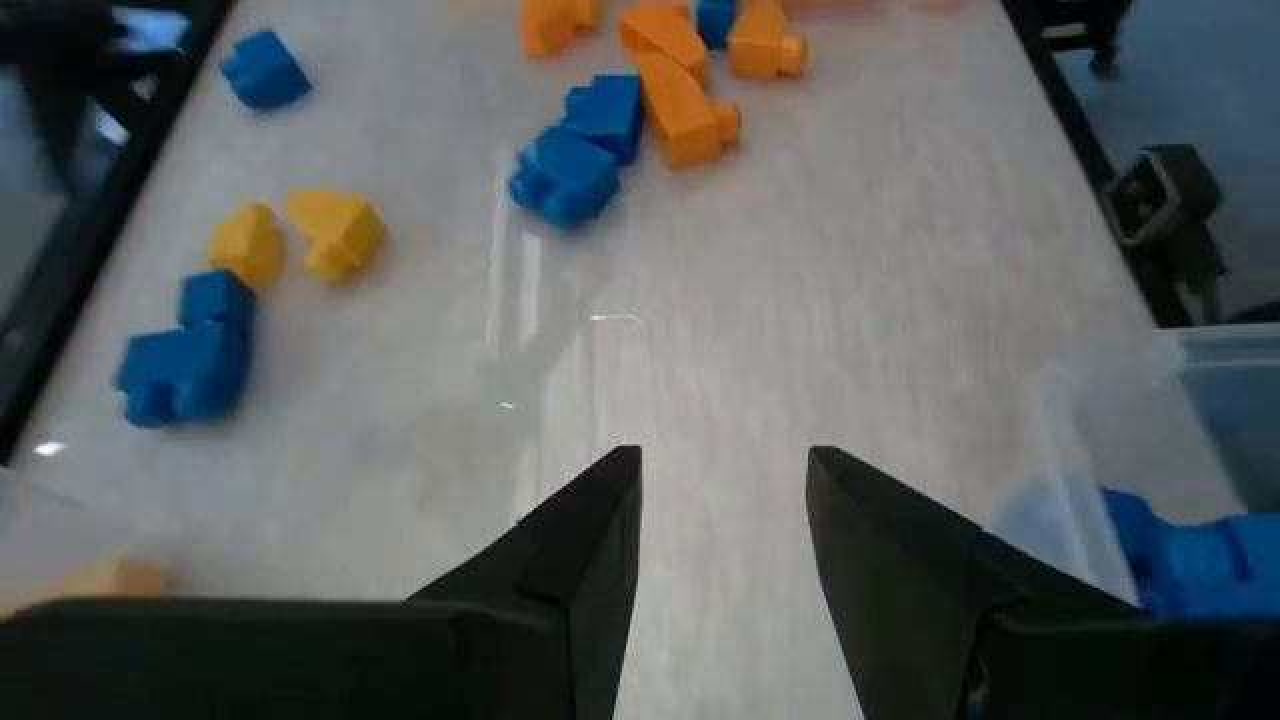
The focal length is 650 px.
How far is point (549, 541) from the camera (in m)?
0.070
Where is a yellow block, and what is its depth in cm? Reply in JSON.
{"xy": [247, 247], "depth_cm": 44.4}
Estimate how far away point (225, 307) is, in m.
0.421
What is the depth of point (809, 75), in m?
0.511
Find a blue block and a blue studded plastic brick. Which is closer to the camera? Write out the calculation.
Blue block: pixel (265, 73), depth ≈ 54.3 cm
Blue studded plastic brick: pixel (607, 103), depth ≈ 47.1 cm
Compare the depths: 47.1 < 54.3
Closer: blue studded plastic brick
